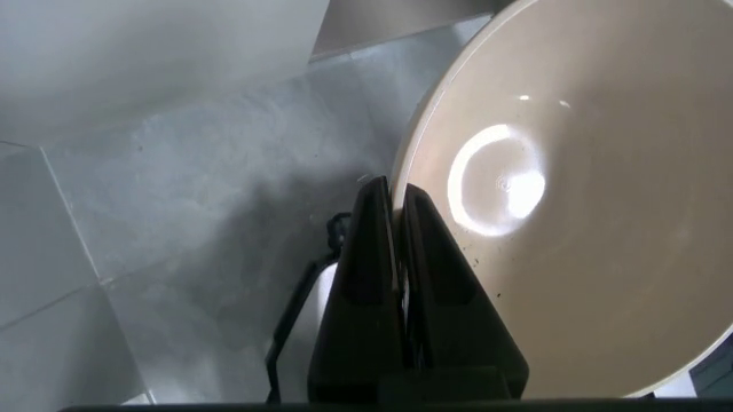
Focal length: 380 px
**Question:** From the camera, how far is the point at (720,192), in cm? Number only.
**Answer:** 13.9

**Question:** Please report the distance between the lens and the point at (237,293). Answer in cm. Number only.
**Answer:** 67.9

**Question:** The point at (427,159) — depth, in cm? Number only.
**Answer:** 14.3

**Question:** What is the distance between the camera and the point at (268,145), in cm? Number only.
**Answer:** 66.6

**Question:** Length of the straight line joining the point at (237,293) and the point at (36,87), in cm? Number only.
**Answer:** 44.3

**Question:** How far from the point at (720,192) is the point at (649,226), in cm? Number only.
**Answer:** 2.5

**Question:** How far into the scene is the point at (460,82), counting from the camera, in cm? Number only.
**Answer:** 12.7

